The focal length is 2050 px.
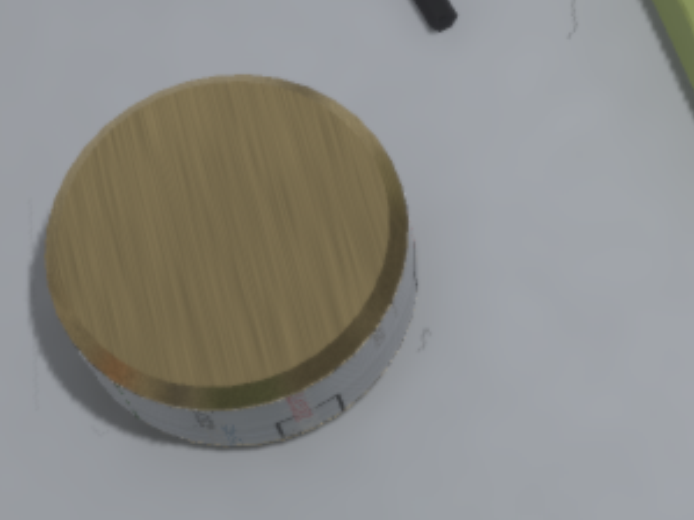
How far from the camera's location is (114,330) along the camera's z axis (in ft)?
1.542

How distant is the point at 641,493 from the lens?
0.476 metres

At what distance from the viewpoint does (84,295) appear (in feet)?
1.556

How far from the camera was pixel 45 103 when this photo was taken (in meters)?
0.535

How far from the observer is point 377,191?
47.6cm
